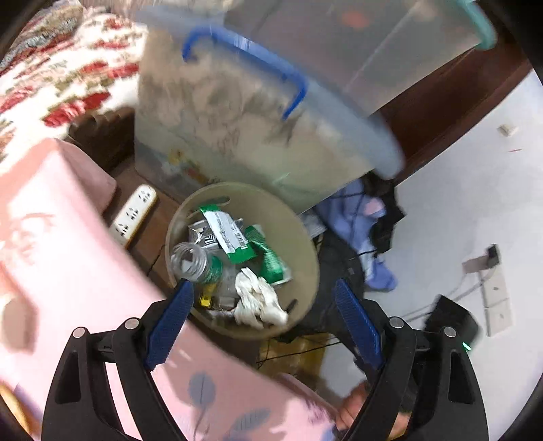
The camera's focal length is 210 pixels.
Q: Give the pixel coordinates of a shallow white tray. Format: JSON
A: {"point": null}
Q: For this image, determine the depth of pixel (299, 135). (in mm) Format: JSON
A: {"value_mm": 243}
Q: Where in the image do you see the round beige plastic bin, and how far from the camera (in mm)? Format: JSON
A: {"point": [305, 251], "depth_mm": 326}
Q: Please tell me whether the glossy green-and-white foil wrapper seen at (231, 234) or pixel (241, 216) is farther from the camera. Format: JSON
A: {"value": "pixel (241, 216)"}
